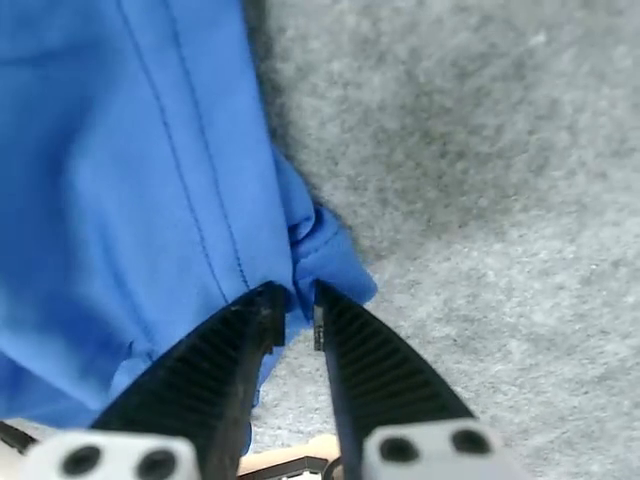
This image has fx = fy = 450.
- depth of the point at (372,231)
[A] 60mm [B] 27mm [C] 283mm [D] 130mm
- D
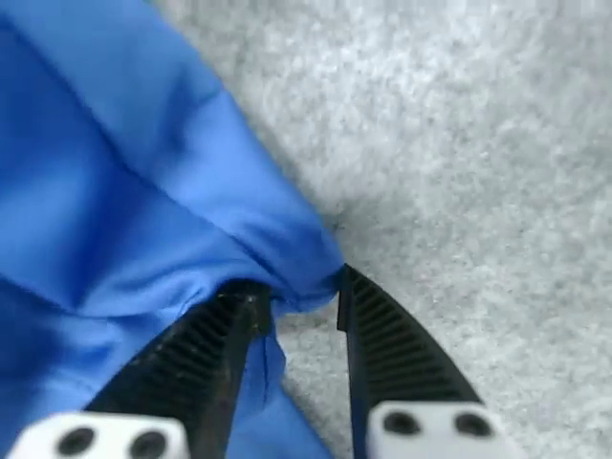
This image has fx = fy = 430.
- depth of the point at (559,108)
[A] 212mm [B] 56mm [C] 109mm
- C
